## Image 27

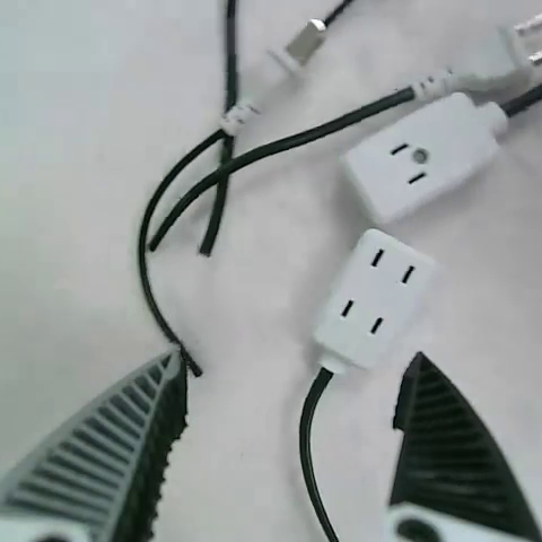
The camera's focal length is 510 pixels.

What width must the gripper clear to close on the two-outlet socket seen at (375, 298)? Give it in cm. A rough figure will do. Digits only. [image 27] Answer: 3
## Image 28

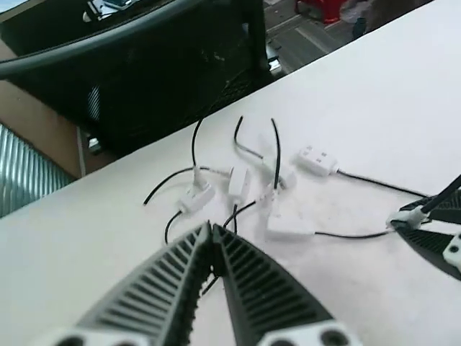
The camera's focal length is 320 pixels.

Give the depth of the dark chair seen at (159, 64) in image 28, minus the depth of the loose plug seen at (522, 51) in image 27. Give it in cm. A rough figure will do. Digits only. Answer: 44
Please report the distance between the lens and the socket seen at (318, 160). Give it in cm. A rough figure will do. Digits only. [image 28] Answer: 43
